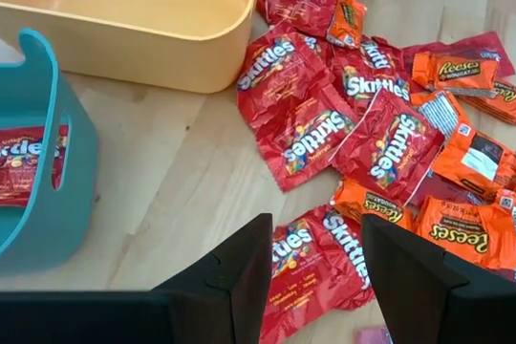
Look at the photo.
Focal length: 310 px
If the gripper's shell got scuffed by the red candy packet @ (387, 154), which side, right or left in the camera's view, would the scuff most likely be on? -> Right.
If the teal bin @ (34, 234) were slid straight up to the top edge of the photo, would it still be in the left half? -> Yes.
